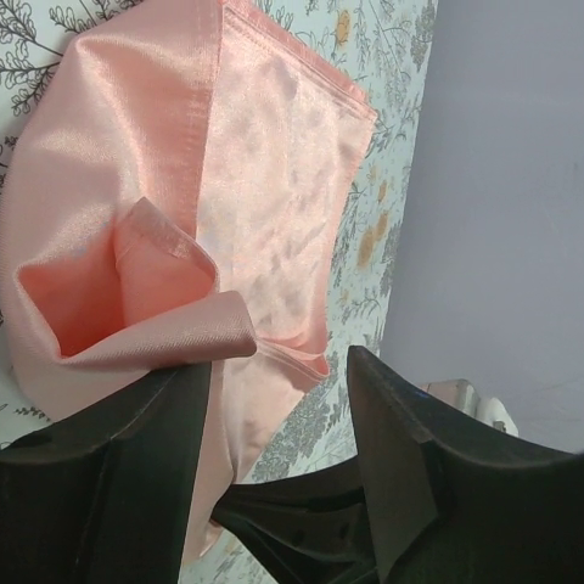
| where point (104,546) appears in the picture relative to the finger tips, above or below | below |
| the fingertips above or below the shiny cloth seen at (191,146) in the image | below |
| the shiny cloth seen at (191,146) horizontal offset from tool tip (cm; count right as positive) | -3 |
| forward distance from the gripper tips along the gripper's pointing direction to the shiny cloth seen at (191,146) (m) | 0.07 |
